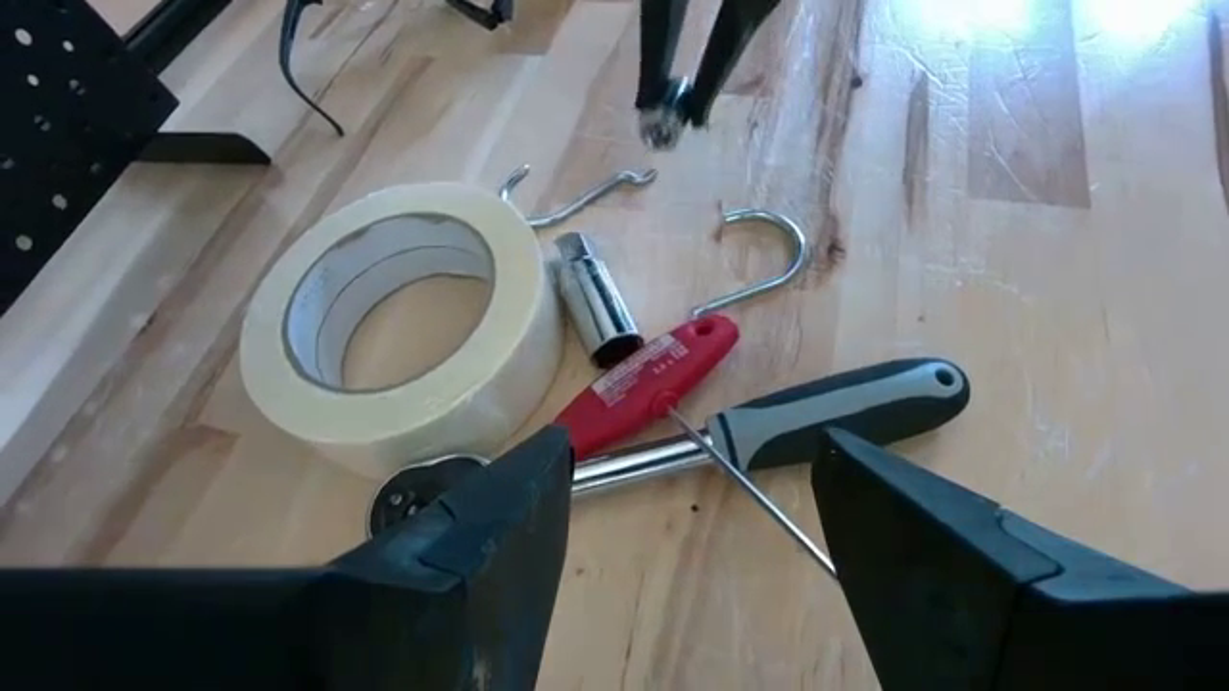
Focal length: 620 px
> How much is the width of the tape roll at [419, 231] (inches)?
4.5 in
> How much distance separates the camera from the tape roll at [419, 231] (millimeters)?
253 mm
